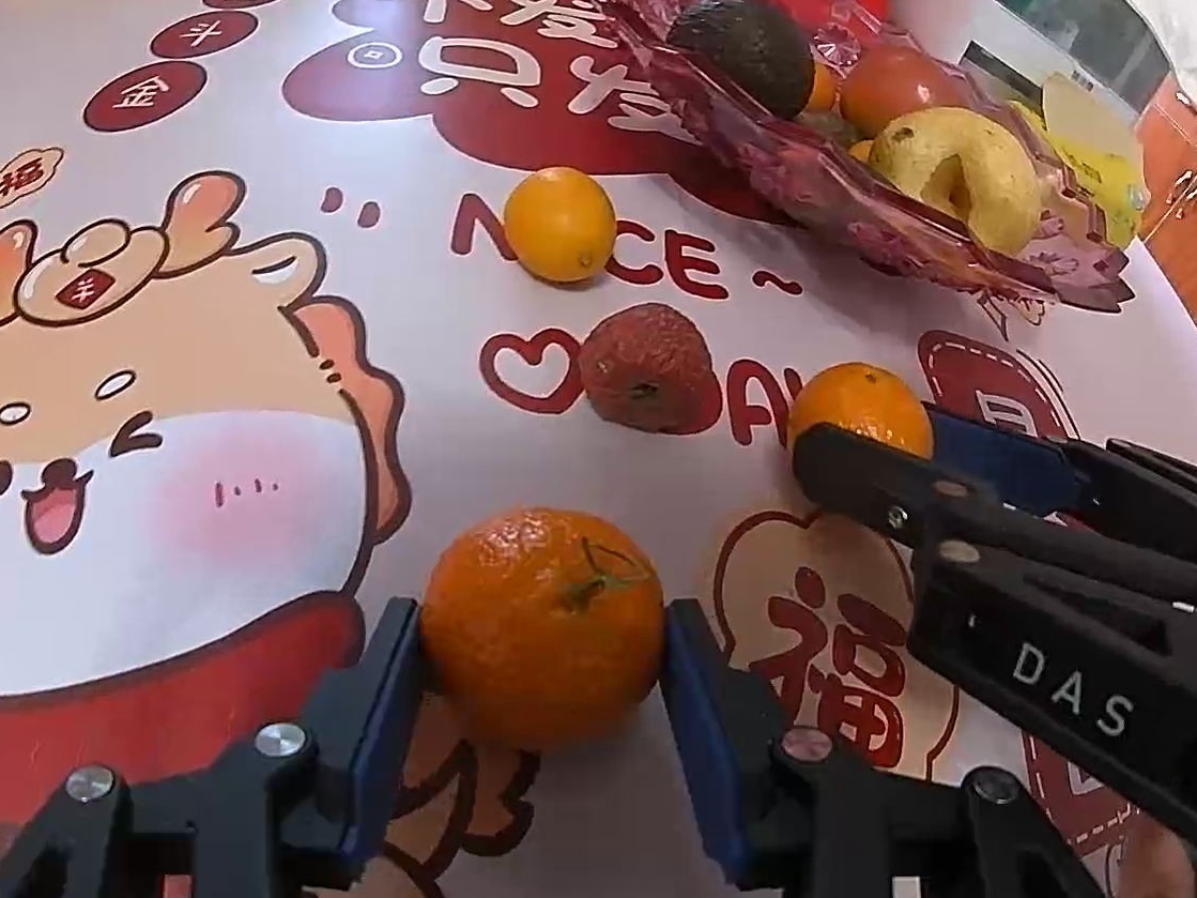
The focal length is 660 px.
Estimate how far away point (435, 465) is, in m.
0.15
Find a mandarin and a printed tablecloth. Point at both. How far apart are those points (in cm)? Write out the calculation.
Mandarin: at (543, 624), depth ~ 9.9 cm
Printed tablecloth: at (132, 81), depth ~ 22.0 cm
Offset in the image plane ~ 26.5 cm
Depth offset = 22.0 - 9.9 = 12.1 cm
Distance = sqrt(offset in the image plane**2 + depth offset**2) = sqrt(26.5**2 + 12.1**2) = 29.1 cm
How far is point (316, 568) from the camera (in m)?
0.13
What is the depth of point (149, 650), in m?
0.12
